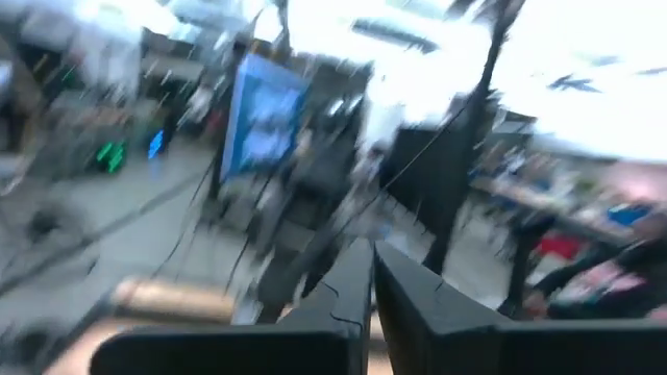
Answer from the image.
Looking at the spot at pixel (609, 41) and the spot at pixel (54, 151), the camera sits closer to the spot at pixel (609, 41).
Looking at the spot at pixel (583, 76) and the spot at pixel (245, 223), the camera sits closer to the spot at pixel (245, 223).
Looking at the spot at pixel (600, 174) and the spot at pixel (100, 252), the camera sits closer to the spot at pixel (100, 252).
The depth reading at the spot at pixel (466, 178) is 0.76 meters.
